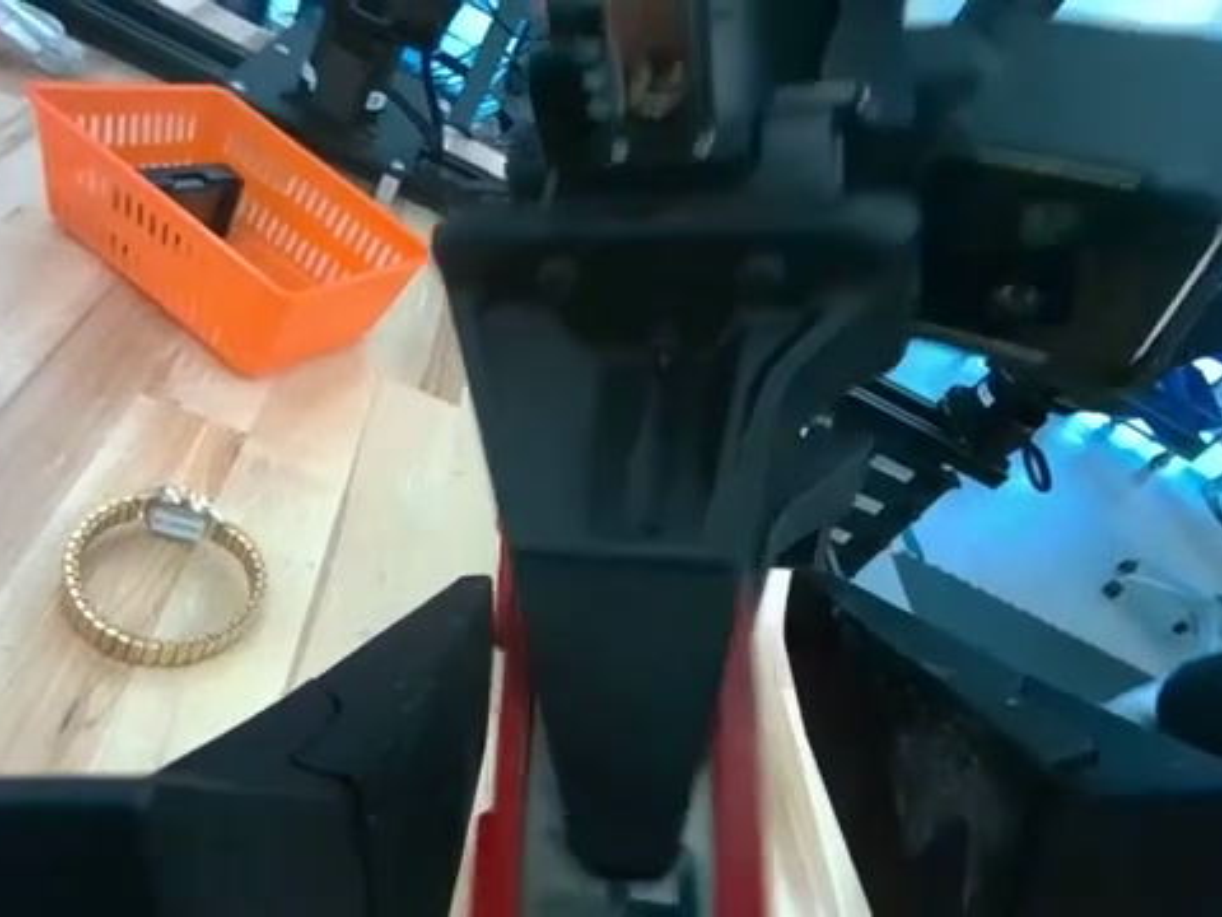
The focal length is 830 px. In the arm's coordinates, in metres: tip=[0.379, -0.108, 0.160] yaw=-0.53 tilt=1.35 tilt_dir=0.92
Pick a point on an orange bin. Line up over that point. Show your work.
Orange bin: pixel (291, 306)
Where the gripper would land: (652, 609)
Error right in the image ≈ -0.084 m
Error up in the image ≈ 0.231 m
Image right, in the arm's axes = (cos(yaw), sin(yaw)) = (cos(-0.53), sin(-0.53)) = (0.863, -0.506)
Image up, in the arm's axes = (-sin(yaw), cos(yaw)) = (0.506, 0.863)
Move = error right × image right + error up × image up = -0.084 × (0.863, -0.506) + 0.231 × (0.506, 0.863) = (0.044, 0.242) m
New position = tip + move = (0.379, -0.108) + (0.044, 0.242) = (0.423, 0.134) m
Length of the move = √(0.044² + 0.242²) = 0.246 m
Lined up before moving (within 0.02 m)? 0.246 ≥ 0.02, so no
